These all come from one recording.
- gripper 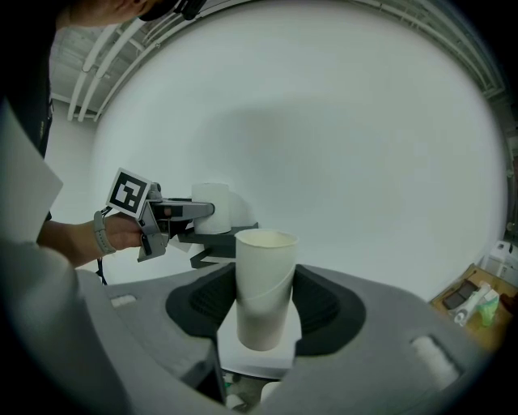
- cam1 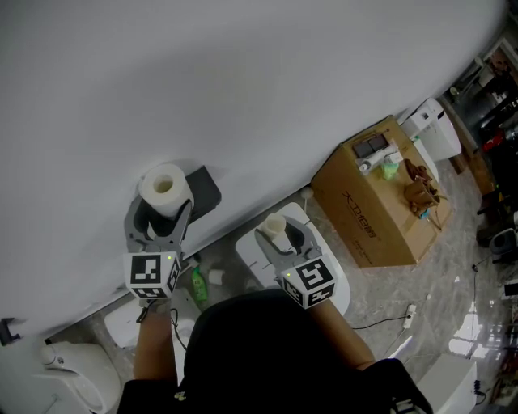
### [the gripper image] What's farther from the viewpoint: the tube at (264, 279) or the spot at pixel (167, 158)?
The spot at pixel (167, 158).

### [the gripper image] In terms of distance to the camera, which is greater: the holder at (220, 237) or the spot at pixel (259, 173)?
The spot at pixel (259, 173).

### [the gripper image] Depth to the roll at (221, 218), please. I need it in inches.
9.4 inches.

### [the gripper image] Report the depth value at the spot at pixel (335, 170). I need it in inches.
9.5 inches.

